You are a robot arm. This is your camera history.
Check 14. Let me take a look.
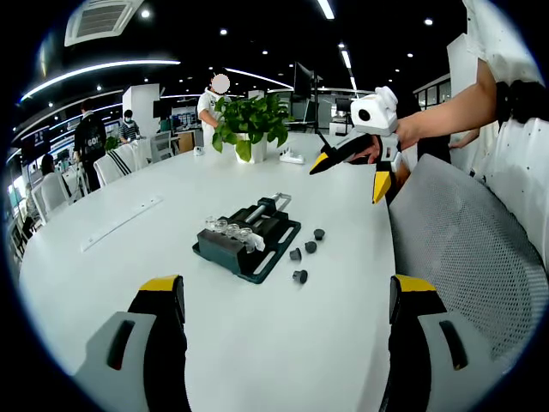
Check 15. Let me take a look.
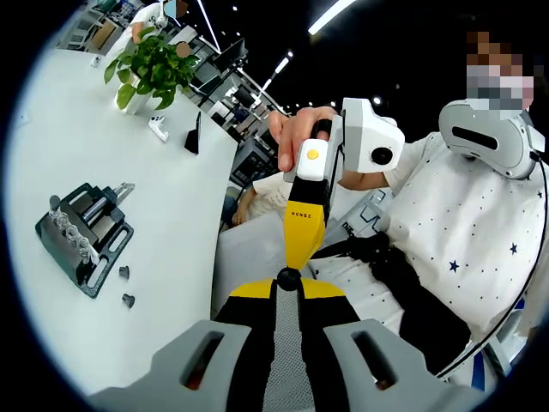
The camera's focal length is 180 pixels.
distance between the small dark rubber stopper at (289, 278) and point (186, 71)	60.3 cm
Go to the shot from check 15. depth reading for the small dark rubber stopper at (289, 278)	11.3 cm
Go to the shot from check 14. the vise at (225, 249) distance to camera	19.6 cm
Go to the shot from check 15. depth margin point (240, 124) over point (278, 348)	330.1 cm
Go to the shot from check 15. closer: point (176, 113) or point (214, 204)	point (214, 204)
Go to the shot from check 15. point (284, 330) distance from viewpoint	25.1 cm
